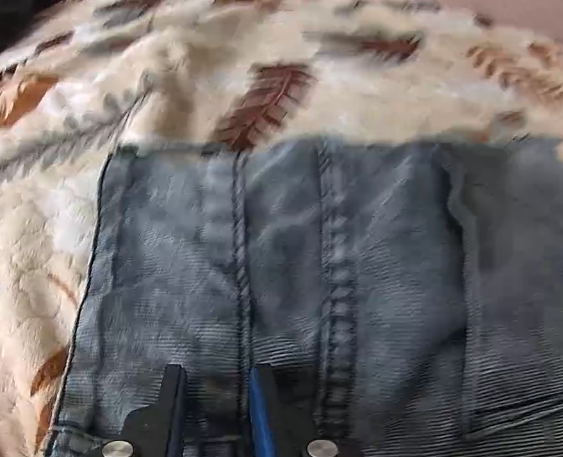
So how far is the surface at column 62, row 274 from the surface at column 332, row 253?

about 13.6 cm

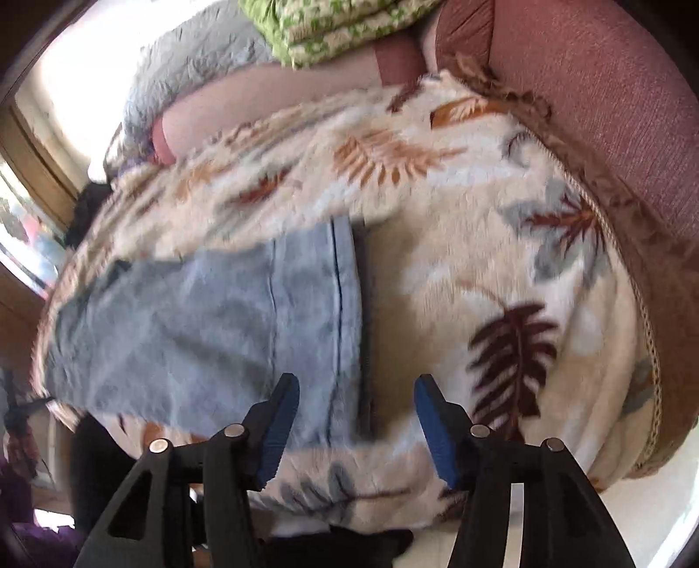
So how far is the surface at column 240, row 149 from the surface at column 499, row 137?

about 44.1 cm

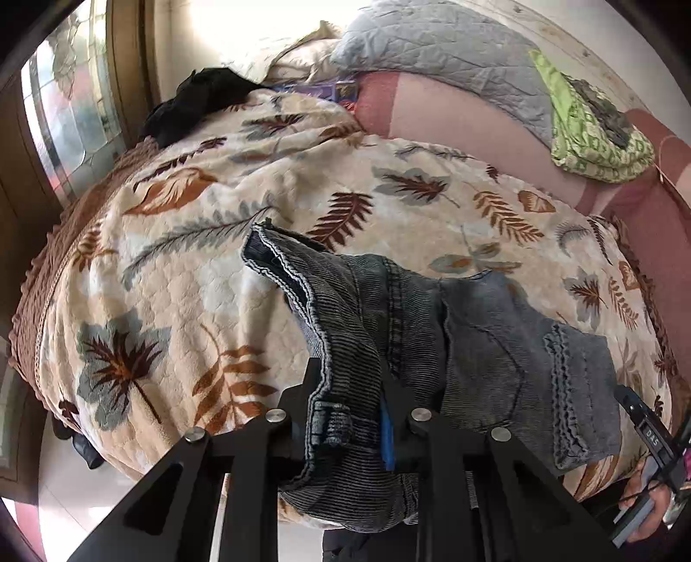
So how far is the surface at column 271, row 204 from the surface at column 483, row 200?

about 37.6 cm

